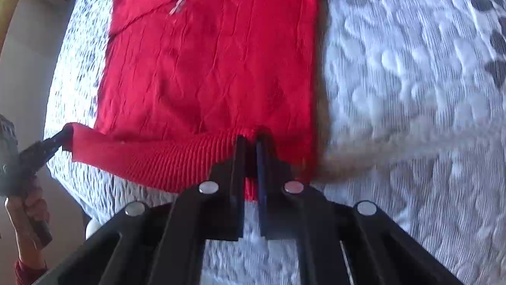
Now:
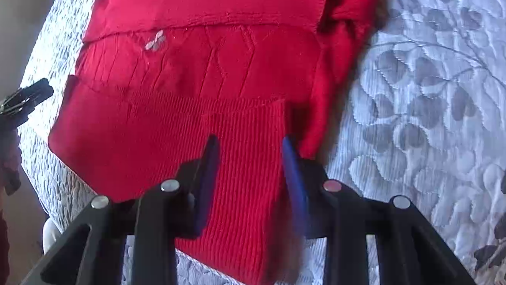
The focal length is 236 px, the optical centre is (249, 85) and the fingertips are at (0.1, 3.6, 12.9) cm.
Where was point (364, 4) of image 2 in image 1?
out of view
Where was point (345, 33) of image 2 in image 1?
out of view
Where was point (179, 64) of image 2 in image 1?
[200, 14]
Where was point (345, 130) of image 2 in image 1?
[333, 4]
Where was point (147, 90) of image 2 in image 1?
[177, 41]
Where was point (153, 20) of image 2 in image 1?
out of view
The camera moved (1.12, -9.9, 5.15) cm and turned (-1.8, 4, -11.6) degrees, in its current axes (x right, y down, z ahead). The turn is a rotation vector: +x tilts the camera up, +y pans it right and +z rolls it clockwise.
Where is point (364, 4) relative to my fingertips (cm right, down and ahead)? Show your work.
Same point in image 1: out of view, so can't triangulate
Depth ≈ 17.1 cm
Right of the camera ≈ 9.6 cm
Down from the camera ≈ -6.8 cm
Offset = (right, down, depth) - fingertips = (9.6, -6.8, 17.1) - (0.1, 3.6, 12.9) = (9.5, -10.4, 4.2) cm
Between the fingers? no
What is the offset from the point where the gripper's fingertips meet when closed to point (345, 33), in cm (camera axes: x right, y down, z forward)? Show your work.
Same point in image 1: out of view, so can't triangulate
Depth ≈ 17.6 cm
Right of the camera ≈ 7.7 cm
Down from the camera ≈ -4.2 cm
Offset = (right, down, depth) - fingertips = (7.7, -4.2, 17.6) - (0.1, 3.6, 12.9) = (7.6, -7.8, 4.7) cm
Between the fingers? no
